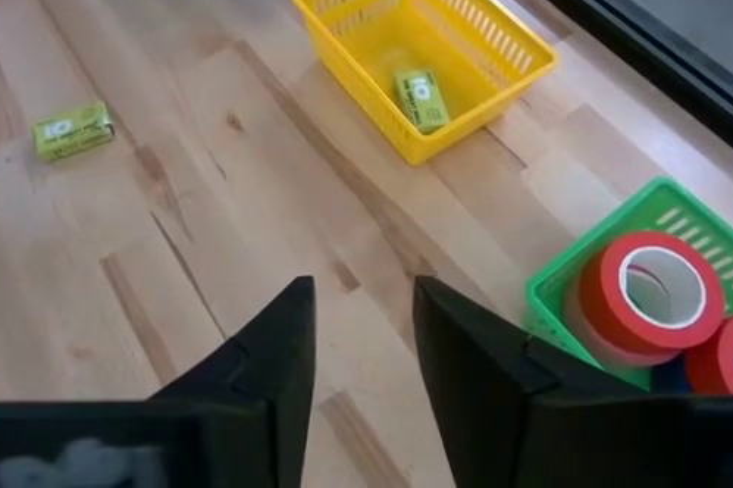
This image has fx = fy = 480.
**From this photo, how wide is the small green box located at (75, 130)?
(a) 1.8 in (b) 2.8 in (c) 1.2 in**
(c)

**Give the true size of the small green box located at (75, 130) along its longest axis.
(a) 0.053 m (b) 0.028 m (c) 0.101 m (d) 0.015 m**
(a)

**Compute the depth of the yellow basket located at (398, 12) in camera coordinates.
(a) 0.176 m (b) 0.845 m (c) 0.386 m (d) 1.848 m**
(c)

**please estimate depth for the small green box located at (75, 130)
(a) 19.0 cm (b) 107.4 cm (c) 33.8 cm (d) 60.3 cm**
(c)

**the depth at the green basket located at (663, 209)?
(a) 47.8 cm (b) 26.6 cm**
(b)

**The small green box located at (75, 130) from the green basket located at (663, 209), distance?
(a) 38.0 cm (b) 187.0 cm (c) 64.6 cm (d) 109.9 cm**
(a)

